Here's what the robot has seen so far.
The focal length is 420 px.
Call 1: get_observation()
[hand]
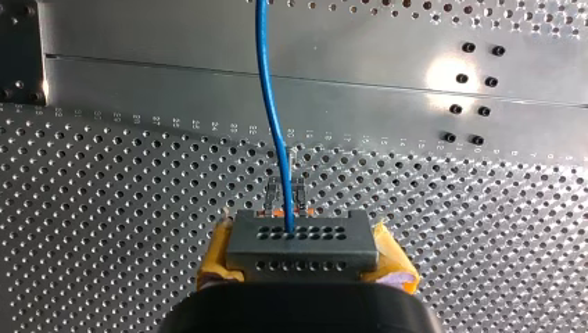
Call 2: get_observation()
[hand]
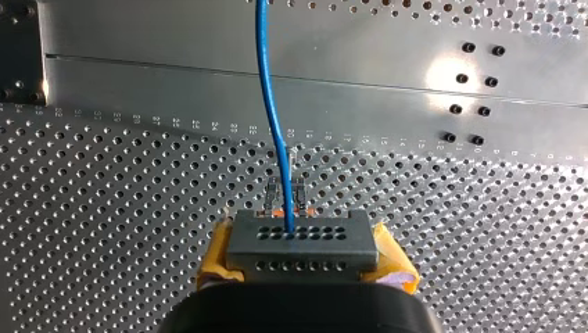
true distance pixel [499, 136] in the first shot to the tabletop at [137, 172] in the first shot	387mm
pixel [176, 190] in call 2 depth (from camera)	456mm
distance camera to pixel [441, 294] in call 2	501mm
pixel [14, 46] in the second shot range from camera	405mm
